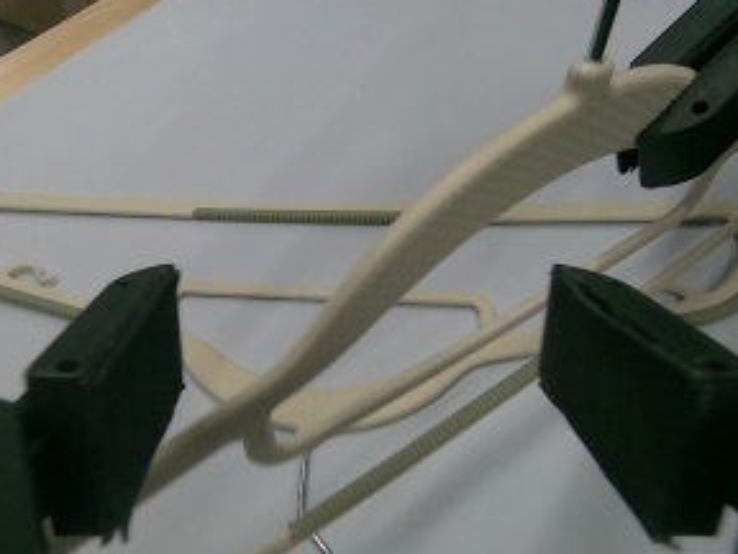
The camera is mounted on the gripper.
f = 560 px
camera proximity the spot at pixel (93, 98) vs the spot at pixel (467, 21): The spot at pixel (93, 98)
estimated depth of the spot at pixel (124, 434): 72 mm
depth of the spot at pixel (552, 124): 107 mm
range to the spot at pixel (436, 293): 264 mm
sensor-to-spot at pixel (352, 85) distance: 375 mm
the spot at pixel (488, 65) depth from viewpoint: 389 mm
